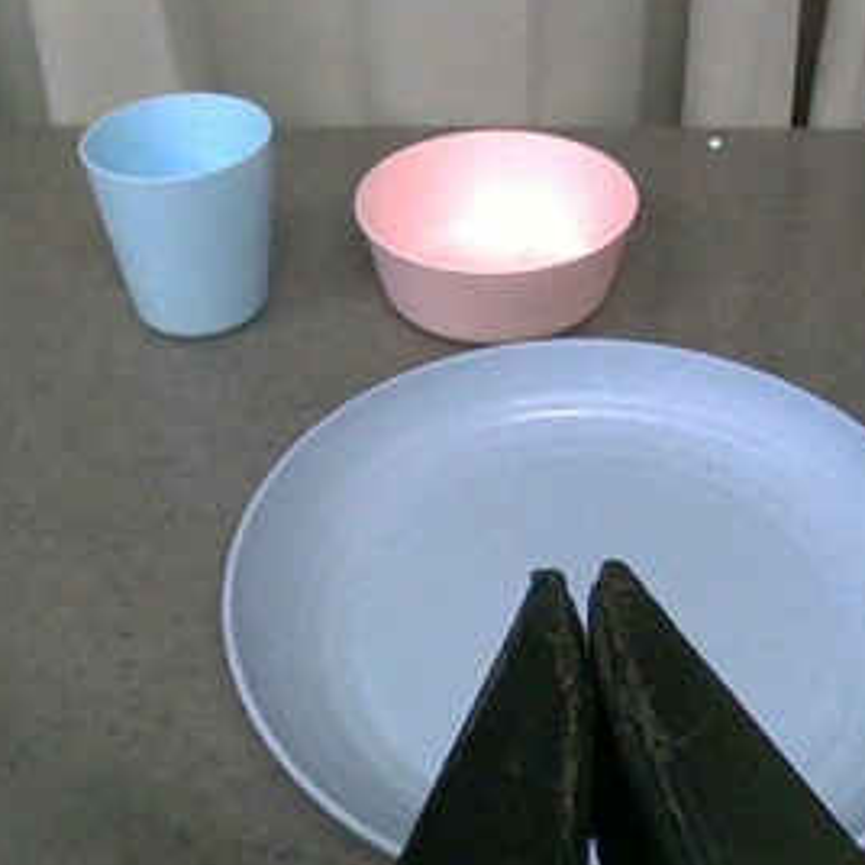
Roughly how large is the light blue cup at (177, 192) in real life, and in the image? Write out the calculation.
True size ≈ 10.2 cm
Endpoints: (177, 95), (177, 334)
Apparent size = 334 − 95 = 239 px
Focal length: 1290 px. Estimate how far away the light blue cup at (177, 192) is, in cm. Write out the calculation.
Distance = focal length × true size ÷ apparent size = 1290 × 10.2 ÷ 239 = 55.1 cm
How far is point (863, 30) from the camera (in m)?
0.678
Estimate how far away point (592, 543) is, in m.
0.430
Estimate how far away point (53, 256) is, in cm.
60.4
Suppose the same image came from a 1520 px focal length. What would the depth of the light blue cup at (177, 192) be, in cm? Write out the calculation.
Distance = focal length × true size ÷ apparent size = 1520 × 10.2 ÷ 239 = 64.9 cm
